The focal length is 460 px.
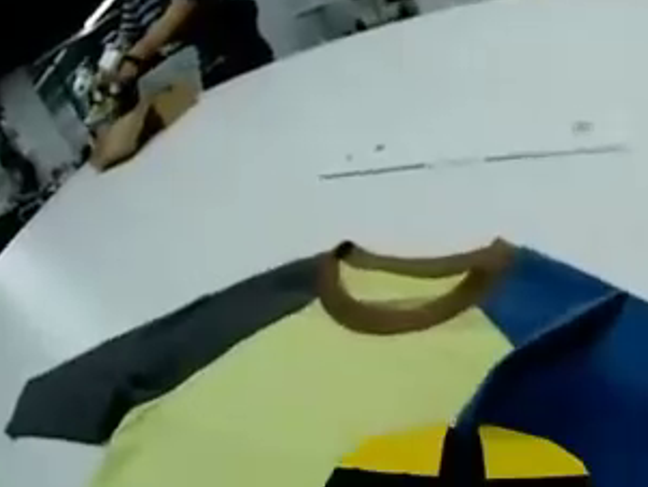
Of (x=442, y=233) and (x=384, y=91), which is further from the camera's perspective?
(x=384, y=91)

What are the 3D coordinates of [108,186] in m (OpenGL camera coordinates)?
(-0.526, 0.123, -1.007)

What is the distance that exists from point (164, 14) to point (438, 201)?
142.5 centimetres

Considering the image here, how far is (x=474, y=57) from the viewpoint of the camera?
53.8 cm

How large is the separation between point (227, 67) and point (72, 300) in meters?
1.113

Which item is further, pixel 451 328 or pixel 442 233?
pixel 442 233

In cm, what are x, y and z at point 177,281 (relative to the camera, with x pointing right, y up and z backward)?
(-15.1, -3.9, -45.0)

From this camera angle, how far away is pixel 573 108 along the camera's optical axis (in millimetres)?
342

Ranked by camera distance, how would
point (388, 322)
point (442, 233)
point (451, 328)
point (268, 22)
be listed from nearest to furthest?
1. point (451, 328)
2. point (388, 322)
3. point (442, 233)
4. point (268, 22)

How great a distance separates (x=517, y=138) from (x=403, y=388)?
0.237m

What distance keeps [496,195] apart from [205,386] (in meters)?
0.247

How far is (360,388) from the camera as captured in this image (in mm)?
235

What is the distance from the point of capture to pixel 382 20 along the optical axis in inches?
117.46

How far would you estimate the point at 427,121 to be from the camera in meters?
0.448

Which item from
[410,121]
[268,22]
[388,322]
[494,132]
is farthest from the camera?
[268,22]

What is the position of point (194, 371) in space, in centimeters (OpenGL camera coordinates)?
(-9.9, -9.3, -32.1)

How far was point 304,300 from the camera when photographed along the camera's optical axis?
31.7 cm

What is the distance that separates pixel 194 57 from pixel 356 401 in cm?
141.4

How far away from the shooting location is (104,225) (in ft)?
2.521

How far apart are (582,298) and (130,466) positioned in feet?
1.019

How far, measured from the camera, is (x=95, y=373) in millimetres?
396

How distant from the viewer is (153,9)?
140.0cm

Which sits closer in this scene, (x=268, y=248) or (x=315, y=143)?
(x=268, y=248)
